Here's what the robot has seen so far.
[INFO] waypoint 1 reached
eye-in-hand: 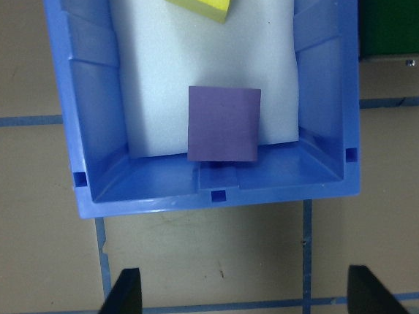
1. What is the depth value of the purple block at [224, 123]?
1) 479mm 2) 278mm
2) 278mm
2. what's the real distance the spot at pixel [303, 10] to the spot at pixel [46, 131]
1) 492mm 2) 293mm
2) 293mm
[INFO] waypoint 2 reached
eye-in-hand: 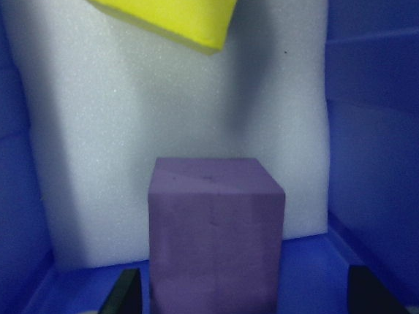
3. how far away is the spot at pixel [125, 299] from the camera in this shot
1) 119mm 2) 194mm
1) 119mm
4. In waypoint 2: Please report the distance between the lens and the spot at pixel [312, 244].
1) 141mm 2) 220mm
2) 220mm
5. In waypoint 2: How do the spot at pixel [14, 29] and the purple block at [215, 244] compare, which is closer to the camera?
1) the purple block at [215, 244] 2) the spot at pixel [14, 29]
1) the purple block at [215, 244]
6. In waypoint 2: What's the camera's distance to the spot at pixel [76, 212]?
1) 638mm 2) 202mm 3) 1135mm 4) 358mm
2) 202mm
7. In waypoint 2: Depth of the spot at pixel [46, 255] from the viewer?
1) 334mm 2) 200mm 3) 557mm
2) 200mm
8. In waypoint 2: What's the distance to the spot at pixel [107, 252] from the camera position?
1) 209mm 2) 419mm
1) 209mm
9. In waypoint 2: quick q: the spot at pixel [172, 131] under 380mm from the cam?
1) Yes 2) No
1) Yes
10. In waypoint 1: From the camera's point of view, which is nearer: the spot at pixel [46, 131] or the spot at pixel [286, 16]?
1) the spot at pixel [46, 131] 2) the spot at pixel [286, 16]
2) the spot at pixel [286, 16]
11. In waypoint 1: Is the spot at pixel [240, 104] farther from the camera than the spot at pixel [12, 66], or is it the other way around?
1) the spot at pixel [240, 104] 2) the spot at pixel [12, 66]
2) the spot at pixel [12, 66]
